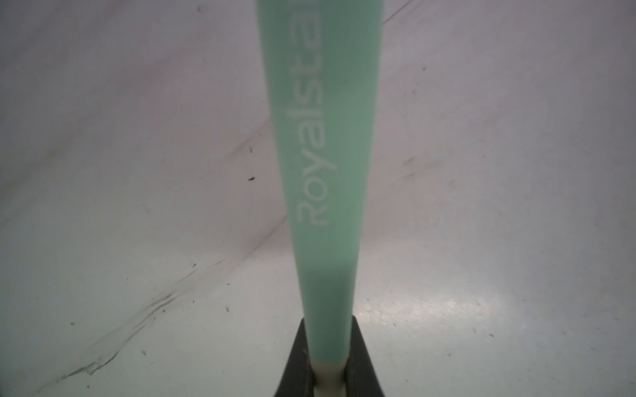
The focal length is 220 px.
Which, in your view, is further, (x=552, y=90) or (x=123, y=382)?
(x=123, y=382)

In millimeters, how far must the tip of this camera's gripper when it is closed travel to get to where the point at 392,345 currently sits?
74

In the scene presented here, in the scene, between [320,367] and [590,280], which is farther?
[590,280]

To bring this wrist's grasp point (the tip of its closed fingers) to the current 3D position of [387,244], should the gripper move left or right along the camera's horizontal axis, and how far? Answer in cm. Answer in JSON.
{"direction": "right", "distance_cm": 3.5}

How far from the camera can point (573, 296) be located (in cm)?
13.3

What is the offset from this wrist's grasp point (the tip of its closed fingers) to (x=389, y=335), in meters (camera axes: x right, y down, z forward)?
(0.039, 0.031, 0.048)

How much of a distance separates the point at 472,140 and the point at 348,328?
0.385 feet

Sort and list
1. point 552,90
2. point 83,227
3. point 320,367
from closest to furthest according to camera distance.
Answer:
point 320,367, point 552,90, point 83,227

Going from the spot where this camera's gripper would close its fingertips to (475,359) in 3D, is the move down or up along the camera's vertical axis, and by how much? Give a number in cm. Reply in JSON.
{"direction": "down", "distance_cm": 4.6}

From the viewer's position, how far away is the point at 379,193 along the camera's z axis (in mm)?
132

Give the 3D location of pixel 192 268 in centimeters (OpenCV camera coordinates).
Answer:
(-8.9, 4.2, 14.5)

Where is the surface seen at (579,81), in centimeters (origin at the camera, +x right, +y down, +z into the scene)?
(13.3, -5.9, 11.8)

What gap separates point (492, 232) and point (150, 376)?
246mm

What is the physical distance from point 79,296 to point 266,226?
141 millimetres

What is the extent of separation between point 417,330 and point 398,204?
0.256 ft

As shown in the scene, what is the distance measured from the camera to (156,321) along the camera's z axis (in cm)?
15.0

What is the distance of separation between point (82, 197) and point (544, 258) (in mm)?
288

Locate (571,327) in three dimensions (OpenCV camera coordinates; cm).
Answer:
(14.8, 7.3, 13.5)

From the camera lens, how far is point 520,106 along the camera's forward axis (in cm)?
12.1

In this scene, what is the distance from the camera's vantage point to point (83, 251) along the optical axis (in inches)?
5.82

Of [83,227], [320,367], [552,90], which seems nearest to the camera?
[320,367]

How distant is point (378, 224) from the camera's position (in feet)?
0.440

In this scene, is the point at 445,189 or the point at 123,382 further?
the point at 123,382

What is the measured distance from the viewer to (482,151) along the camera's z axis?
0.125 metres

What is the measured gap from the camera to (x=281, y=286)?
14.3cm

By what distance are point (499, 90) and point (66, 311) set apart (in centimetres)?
30.6

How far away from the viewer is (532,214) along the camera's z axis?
12.8cm
